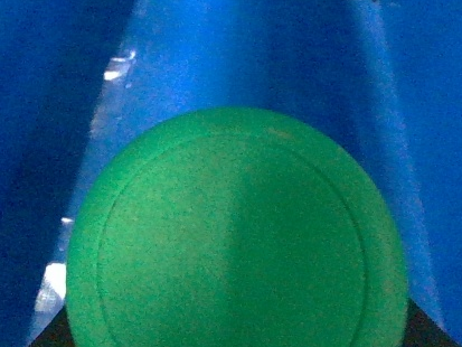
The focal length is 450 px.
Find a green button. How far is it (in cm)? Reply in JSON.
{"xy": [238, 250], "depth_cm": 6.3}
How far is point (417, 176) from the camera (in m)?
0.357
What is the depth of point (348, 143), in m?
0.370
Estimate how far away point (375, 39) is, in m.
0.462
